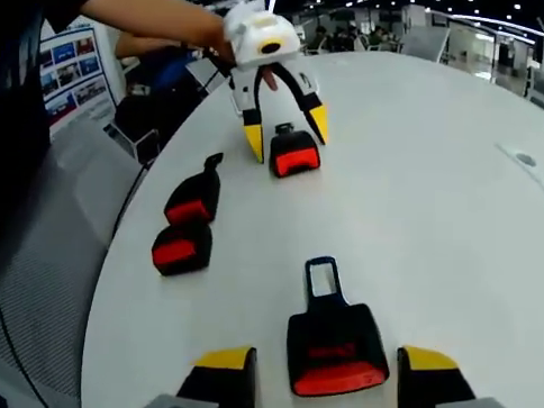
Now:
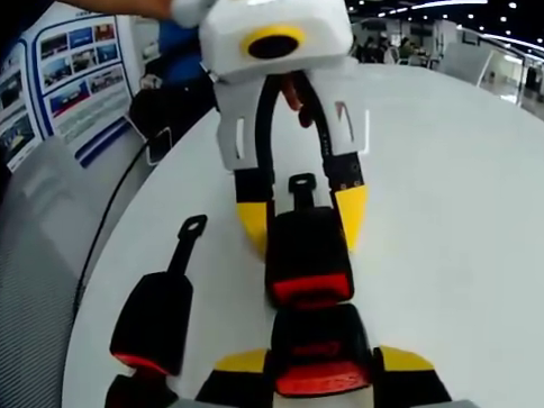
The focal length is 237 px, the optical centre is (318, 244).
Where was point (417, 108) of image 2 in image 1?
[372, 82]
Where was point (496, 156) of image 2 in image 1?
[432, 104]
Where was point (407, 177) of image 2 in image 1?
[356, 119]
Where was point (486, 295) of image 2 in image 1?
[408, 163]
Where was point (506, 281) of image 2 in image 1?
[425, 158]
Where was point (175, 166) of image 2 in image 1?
[186, 139]
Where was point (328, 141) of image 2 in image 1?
[299, 91]
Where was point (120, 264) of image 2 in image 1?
[155, 195]
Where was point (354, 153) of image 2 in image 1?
[313, 93]
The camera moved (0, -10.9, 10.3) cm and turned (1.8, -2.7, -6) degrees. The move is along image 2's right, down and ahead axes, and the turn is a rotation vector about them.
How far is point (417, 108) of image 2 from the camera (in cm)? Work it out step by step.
In image 1: (372, 82)
Lens distortion: too large to triangulate
Depth by eye ≈ 42.4 cm
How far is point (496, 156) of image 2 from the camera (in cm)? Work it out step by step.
In image 1: (432, 104)
Lens distortion: too large to triangulate
Depth by eye ≈ 27.3 cm
